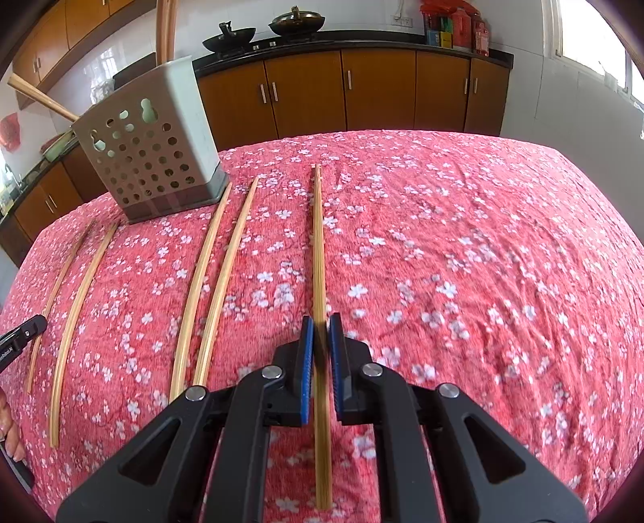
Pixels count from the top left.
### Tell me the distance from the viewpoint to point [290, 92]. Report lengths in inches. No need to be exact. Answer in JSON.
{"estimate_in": 41}

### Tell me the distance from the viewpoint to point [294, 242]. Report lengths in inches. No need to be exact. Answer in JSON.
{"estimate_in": 7}

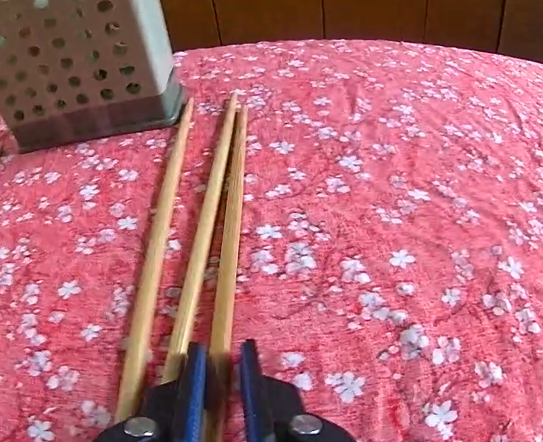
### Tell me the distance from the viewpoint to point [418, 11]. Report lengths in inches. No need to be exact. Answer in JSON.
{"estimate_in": 47}

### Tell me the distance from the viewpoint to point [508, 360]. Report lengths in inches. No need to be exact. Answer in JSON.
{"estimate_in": 5}

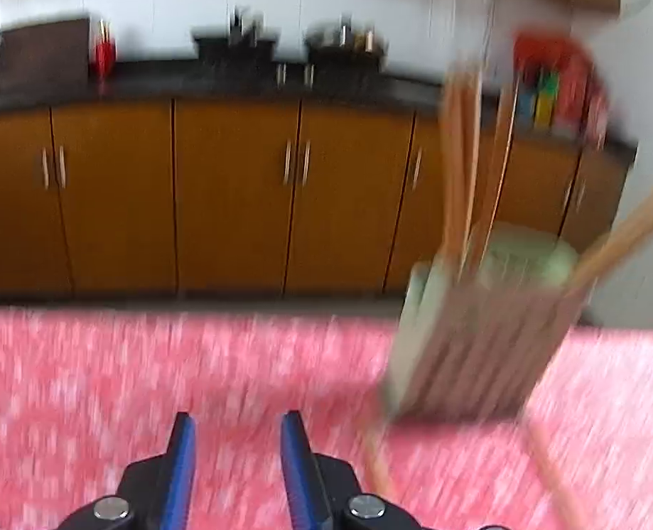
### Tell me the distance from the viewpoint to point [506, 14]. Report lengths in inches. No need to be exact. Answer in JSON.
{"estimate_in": 72}

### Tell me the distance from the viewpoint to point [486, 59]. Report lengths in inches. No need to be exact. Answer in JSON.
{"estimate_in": 76}

